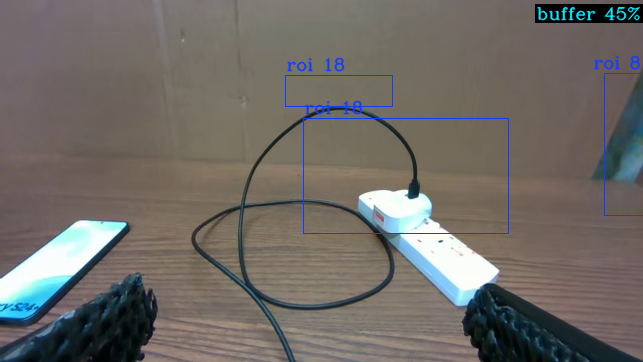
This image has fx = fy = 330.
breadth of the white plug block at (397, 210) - 5.5 cm.
